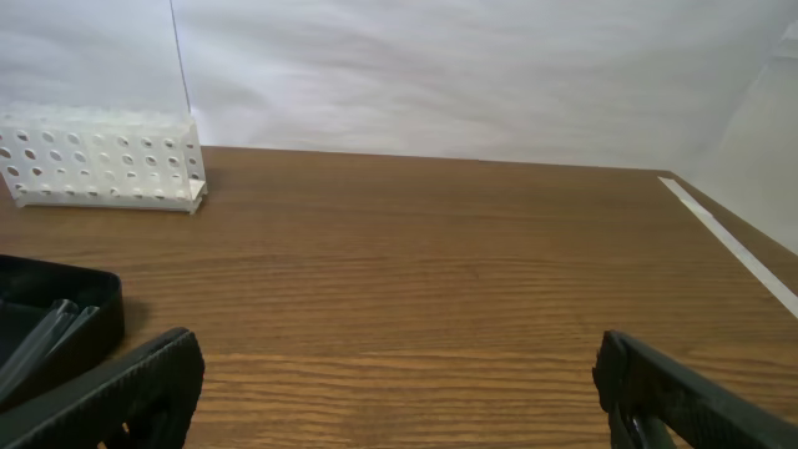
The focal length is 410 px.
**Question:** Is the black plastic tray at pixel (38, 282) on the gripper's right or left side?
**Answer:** Left

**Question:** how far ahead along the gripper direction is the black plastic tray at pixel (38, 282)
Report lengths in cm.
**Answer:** About 17.9 cm

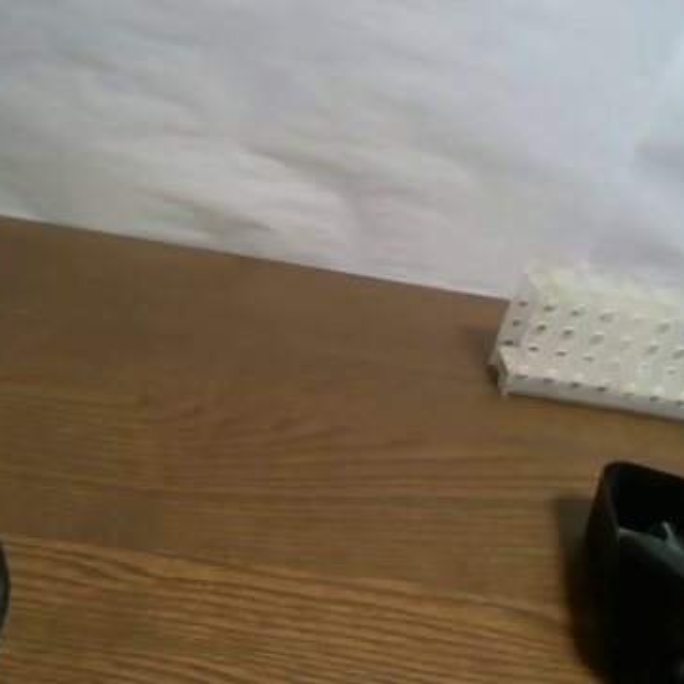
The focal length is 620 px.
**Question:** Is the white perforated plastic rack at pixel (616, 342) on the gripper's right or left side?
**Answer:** Right

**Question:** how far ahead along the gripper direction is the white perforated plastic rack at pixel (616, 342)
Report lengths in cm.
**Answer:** About 35.8 cm

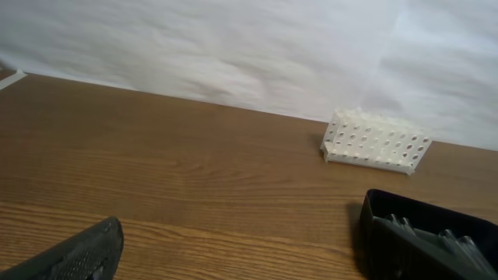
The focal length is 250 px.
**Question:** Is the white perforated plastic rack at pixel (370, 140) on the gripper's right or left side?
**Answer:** Right

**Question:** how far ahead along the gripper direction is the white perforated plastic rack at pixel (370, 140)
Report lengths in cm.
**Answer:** About 35.8 cm

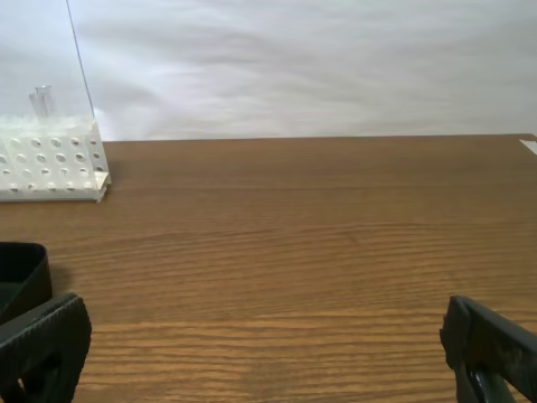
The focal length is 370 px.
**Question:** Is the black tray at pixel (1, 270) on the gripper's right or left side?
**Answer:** Left

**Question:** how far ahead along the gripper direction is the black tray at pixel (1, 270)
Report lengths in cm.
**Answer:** About 18.5 cm

